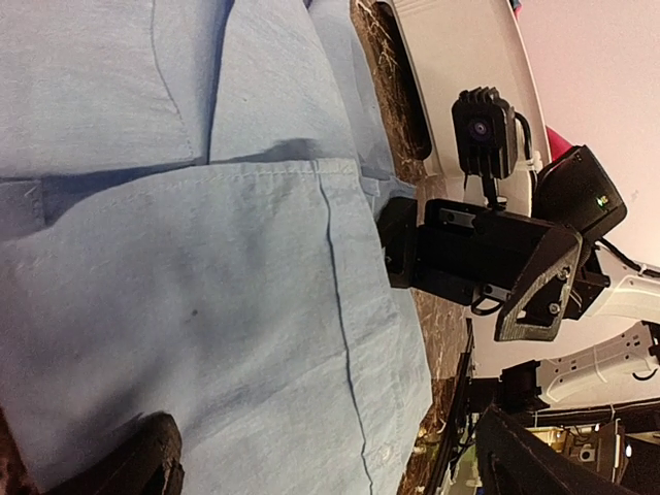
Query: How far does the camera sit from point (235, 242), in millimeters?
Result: 140
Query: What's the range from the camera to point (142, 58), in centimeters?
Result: 10.4
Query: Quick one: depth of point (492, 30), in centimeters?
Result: 33.8
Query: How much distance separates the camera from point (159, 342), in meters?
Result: 0.103
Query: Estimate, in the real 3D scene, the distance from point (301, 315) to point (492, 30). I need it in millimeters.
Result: 406
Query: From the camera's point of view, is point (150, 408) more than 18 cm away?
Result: no
